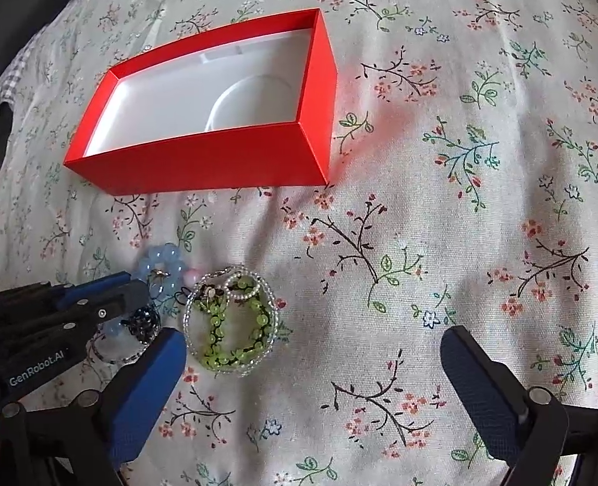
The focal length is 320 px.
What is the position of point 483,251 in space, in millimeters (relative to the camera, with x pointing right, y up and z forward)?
(94, -5, 144)

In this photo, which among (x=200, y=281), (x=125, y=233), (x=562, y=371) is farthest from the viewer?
(x=125, y=233)

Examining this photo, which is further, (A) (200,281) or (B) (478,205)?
(A) (200,281)

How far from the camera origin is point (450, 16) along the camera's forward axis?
7.06 inches

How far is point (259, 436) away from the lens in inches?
5.82

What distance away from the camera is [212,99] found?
17.5 centimetres

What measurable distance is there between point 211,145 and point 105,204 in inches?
5.67

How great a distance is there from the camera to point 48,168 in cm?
28.0

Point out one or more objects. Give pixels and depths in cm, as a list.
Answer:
- floral bedspread (495, 185): 14.8 cm

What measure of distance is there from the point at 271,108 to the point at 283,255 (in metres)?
0.080

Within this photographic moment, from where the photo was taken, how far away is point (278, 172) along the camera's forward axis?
169 mm

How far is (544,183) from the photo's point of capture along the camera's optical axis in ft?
0.455

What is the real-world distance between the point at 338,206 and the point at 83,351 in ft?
0.504

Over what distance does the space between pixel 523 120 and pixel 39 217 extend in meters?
0.435

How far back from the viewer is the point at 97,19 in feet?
1.084

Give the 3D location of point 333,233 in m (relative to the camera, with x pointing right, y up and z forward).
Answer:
(0.018, 0.005, 0.170)

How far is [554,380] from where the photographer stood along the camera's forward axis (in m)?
0.109

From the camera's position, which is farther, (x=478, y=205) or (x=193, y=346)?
(x=193, y=346)
